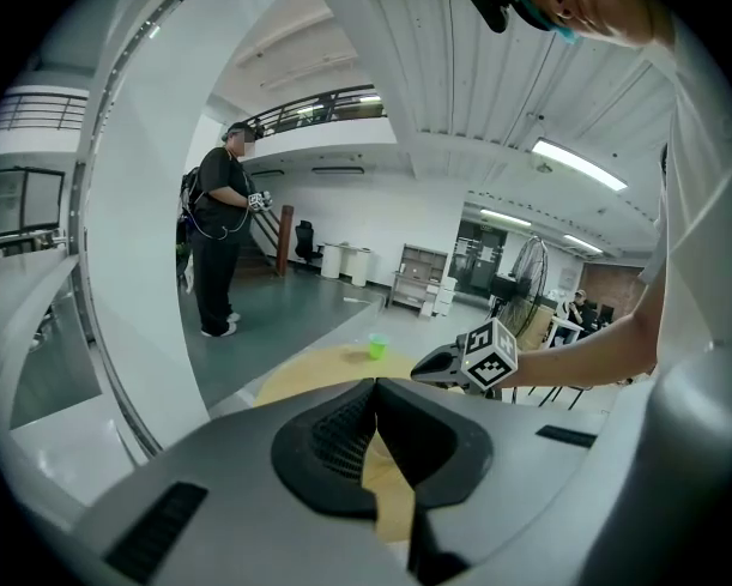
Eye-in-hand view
### closest to cam between point x=264, y=278 and point x=441, y=267? Reply in plain English.
Of the two, point x=264, y=278 and point x=441, y=267, the one nearest the camera is point x=264, y=278.

### Work out how far point x=457, y=192 is from the camera's viewpoint. Reply in plain English.
The depth of point x=457, y=192 is 3.08 m.

### From this vantage point, how far off is point x=348, y=159? Reply in plain English.
Point x=348, y=159 is at a depth of 3.26 m.

### distance from camera to point x=294, y=130? Reply in plain English.
The distance between the lens and point x=294, y=130 is 2.54 m.

### Between point x=264, y=278 and point x=294, y=130, what's the distance? Reply in plain English.
The 3D distance between point x=264, y=278 and point x=294, y=130 comes to 2.80 m.

### distance from camera to point x=307, y=358? Reply in plain English.
The image puts point x=307, y=358 at a depth of 0.56 m.

